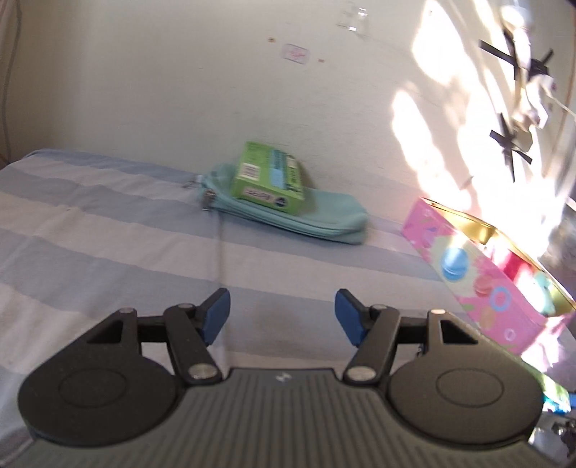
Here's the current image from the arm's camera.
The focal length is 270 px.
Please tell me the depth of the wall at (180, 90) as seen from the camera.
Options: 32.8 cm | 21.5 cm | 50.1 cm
32.8 cm
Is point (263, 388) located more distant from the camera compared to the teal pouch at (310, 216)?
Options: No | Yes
No
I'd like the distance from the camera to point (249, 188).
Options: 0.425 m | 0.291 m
0.291 m
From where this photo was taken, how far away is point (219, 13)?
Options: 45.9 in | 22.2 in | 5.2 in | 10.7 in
10.7 in
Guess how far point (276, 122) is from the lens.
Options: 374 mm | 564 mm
374 mm
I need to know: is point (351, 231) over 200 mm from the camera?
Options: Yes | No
Yes
